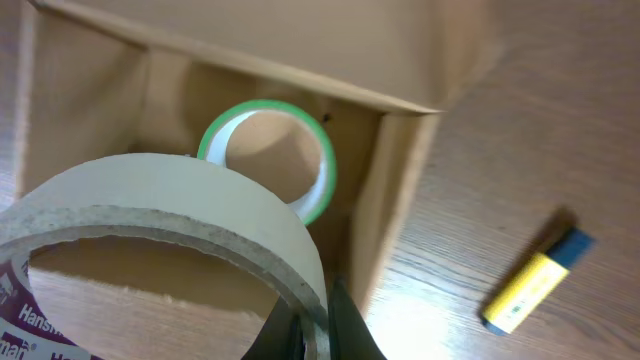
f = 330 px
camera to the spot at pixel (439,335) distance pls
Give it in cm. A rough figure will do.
It's roughly 30 cm from the lens.

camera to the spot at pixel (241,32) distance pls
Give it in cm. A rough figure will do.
It's roughly 17 cm from the lens.

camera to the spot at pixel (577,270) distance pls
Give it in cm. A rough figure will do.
It's roughly 29 cm from the lens.

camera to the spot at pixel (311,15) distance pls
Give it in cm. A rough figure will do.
It's roughly 19 cm from the lens.

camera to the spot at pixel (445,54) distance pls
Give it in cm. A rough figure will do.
It's roughly 18 cm from the lens.

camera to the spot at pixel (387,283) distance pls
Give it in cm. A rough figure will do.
It's roughly 29 cm from the lens.

